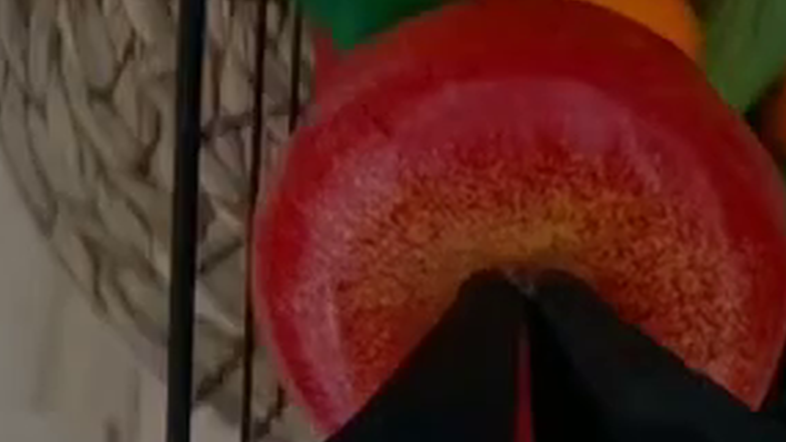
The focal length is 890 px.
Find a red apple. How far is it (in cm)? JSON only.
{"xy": [518, 144], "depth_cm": 11.3}
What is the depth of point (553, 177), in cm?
11.3
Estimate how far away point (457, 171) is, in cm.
11.4
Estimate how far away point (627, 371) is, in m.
0.077
